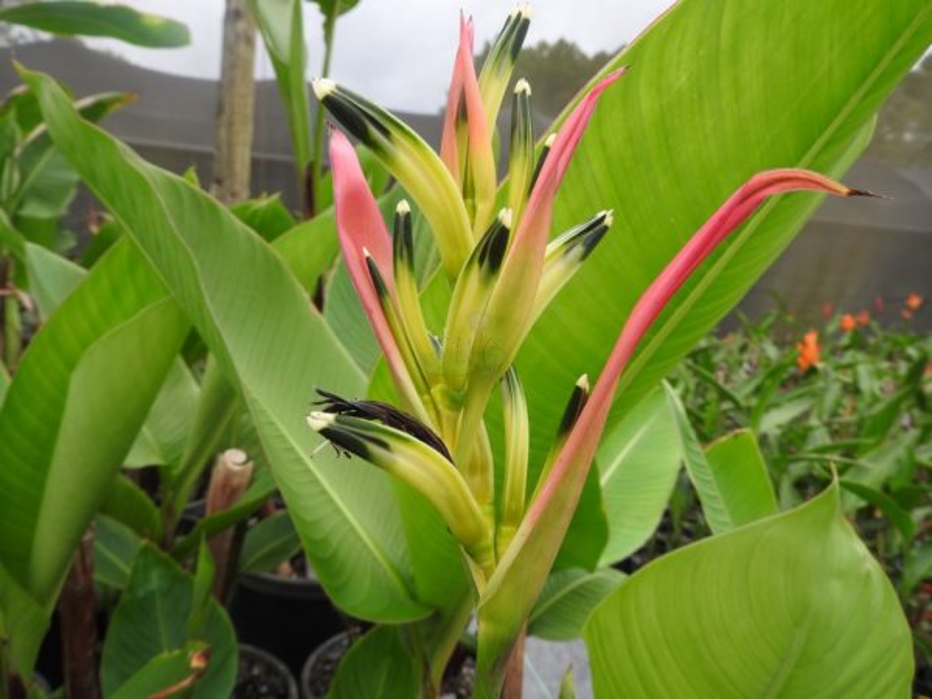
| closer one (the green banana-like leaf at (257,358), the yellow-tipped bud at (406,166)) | yellow-tipped bud |
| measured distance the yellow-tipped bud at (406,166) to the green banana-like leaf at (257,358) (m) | 0.147 |
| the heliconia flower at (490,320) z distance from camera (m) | 0.264 |
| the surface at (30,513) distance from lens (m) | 0.419 |
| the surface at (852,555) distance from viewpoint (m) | 0.274 |
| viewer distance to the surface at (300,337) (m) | 0.408 |
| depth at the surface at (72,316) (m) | 0.414 |
